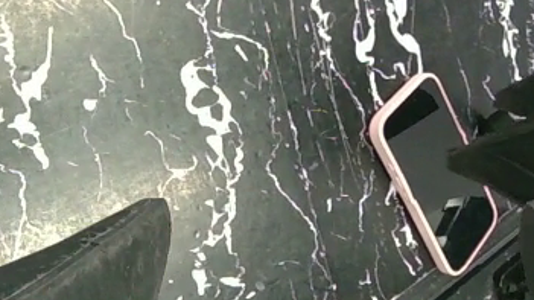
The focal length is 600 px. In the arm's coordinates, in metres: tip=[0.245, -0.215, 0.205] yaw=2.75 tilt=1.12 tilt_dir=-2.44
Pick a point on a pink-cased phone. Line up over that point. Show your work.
Pink-cased phone: pixel (378, 128)
Where the gripper would land: (76, 192)
Error right in the image ≈ 0.192 m
Error up in the image ≈ 0.040 m
Image right, in the arm's axes = (cos(yaw), sin(yaw)) = (cos(2.75), sin(2.75)) = (-0.924, 0.382)
Image up, in the arm's axes = (-sin(yaw), cos(yaw)) = (-0.382, -0.924)
Move = error right × image right + error up × image up = 0.192 × (-0.924, 0.382) + 0.040 × (-0.382, -0.924) = (-0.193, 0.036) m
Target = tip + move = (0.245, -0.215) + (-0.193, 0.036) = (0.052, -0.179) m
Distance to move = √((-0.193)² + 0.036²) = 0.196 m
Lined up before moving (within 0.02 m)? 0.196 ≥ 0.02, so no
